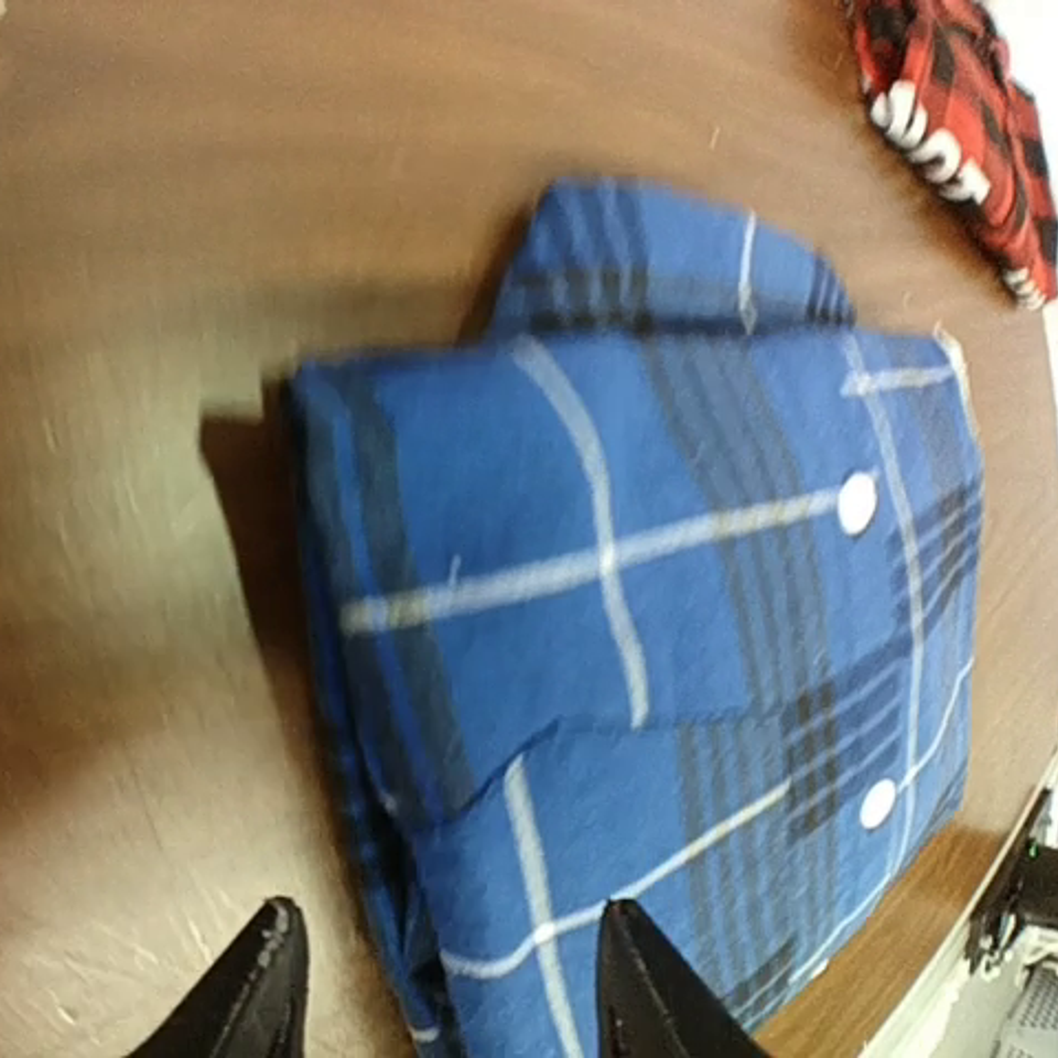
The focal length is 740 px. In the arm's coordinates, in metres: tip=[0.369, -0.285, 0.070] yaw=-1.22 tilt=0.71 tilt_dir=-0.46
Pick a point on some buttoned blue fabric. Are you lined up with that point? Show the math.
Buttoned blue fabric: at (642, 545)
Spot straight below the gripper: (303, 824)
Error right in the picture ≈ 0.051 m
Error up in the picture ≈ 0.056 m
Picture right, in the arm's axes = (cos(yaw), sin(yaw)) = (cos(-1.22), sin(-1.22)) = (0.344, -0.939)
Picture up, in the arm's axes = (-sin(yaw), cos(yaw)) = (0.939, 0.344)
Move = error right × picture right + error up × picture up = 0.051 × (0.344, -0.939) + 0.056 × (0.939, 0.344) = (0.070, -0.029) m
Target = tip + move = (0.369, -0.285) + (0.070, -0.029) = (0.439, -0.314) m
Distance to move = √(0.070² + (-0.029)²) = 0.076 m
Lined up (within 0.02 m)? 0.076 ≥ 0.02, so no
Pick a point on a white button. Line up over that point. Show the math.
White button: at (858, 490)
Spot straight below the gripper: (303, 824)
Error right in the picture ≈ 0.137 m
Error up in the picture ≈ 0.074 m
Picture right, in the arm's axes = (cos(yaw), sin(yaw)) = (cos(-1.22), sin(-1.22)) = (0.344, -0.939)
Picture up, in the arm's axes = (-sin(yaw), cos(yaw)) = (0.939, 0.344)
Move = error right × picture right + error up × picture up = 0.137 × (0.344, -0.939) + 0.074 × (0.939, 0.344) = (0.117, -0.103) m
Target = tip + move = (0.369, -0.285) + (0.117, -0.103) = (0.486, -0.388) m
Distance to move = √(0.117² + (-0.103)²) = 0.156 m
Already lined up (within 0.02 m)? 0.156 ≥ 0.02, so no
